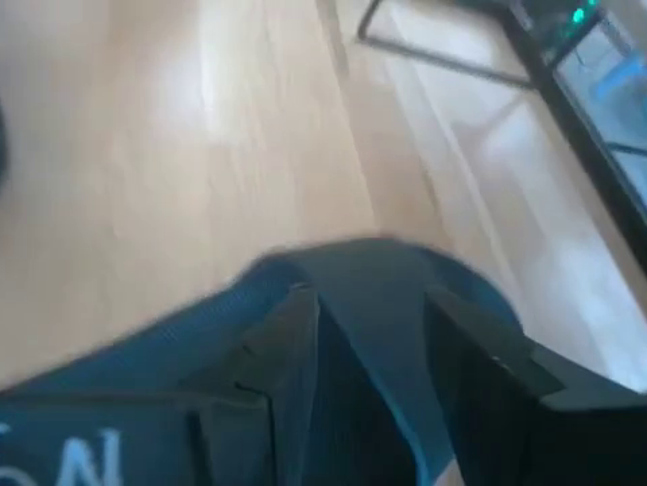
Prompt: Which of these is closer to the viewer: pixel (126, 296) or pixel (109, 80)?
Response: I'd say pixel (126, 296).

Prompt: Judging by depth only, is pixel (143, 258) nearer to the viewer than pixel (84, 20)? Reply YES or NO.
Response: YES

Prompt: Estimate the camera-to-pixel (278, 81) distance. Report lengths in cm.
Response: About 28.0 cm from the camera.

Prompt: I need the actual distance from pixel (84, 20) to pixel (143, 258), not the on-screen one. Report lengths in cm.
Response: Approximately 15.0 cm.

